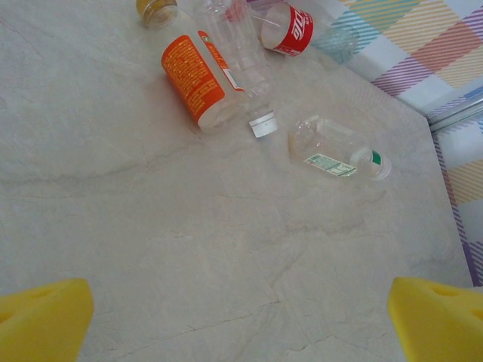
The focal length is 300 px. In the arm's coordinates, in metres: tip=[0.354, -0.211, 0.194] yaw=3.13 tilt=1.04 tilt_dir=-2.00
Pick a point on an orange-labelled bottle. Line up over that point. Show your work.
Orange-labelled bottle: at (198, 75)
Spot straight below the gripper: (108, 312)
Offset right in the image ≈ 0.032 m
Offset up in the image ≈ 0.203 m
Image right, in the arm's axes = (cos(yaw), sin(yaw)) = (cos(3.13), sin(3.13)) = (-1.000, 0.012)
Image up, in the arm's axes = (-sin(yaw), cos(yaw)) = (-0.012, -1.000)
Move = offset right × image right + offset up × image up = 0.032 × (-1.000, 0.012) + 0.203 × (-0.012, -1.000) = (-0.034, -0.203) m
New position = tip + move = (0.354, -0.211) + (-0.034, -0.203) = (0.320, -0.414) m
Length of the move = √((-0.034)² + (-0.203)²) = 0.206 m
Already lined up (within 0.02 m)? 0.206 ≥ 0.02, so no
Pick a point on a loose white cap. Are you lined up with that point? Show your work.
Loose white cap: at (263, 124)
Spot straight below the gripper: (108, 312)
Offset right in the image ≈ 0.129 m
Offset up in the image ≈ 0.202 m
Image right, in the arm's axes = (cos(yaw), sin(yaw)) = (cos(3.13), sin(3.13)) = (-1.000, 0.012)
Image up, in the arm's axes = (-sin(yaw), cos(yaw)) = (-0.012, -1.000)
Move = offset right × image right + offset up × image up = 0.129 × (-1.000, 0.012) + 0.202 × (-0.012, -1.000) = (-0.131, -0.200) m
New position = tip + move = (0.354, -0.211) + (-0.131, -0.200) = (0.223, -0.411) m
Length of the move = √((-0.131)² + (-0.200)²) = 0.239 m
Lined up (within 0.02 m)? 0.239 ≥ 0.02, so no
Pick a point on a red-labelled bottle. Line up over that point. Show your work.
Red-labelled bottle: at (290, 29)
Spot straight below the gripper: (108, 312)
Offset right in the image ≈ 0.157 m
Offset up in the image ≈ 0.351 m
Image right, in the arm's axes = (cos(yaw), sin(yaw)) = (cos(3.13), sin(3.13)) = (-1.000, 0.012)
Image up, in the arm's axes = (-sin(yaw), cos(yaw)) = (-0.012, -1.000)
Move = offset right × image right + offset up × image up = 0.157 × (-1.000, 0.012) + 0.351 × (-0.012, -1.000) = (-0.161, -0.349) m
New position = tip + move = (0.354, -0.211) + (-0.161, -0.349) = (0.193, -0.560) m
Length of the move = √((-0.161)² + (-0.349)²) = 0.384 m
Already lined up (within 0.02 m)? 0.384 ≥ 0.02, so no
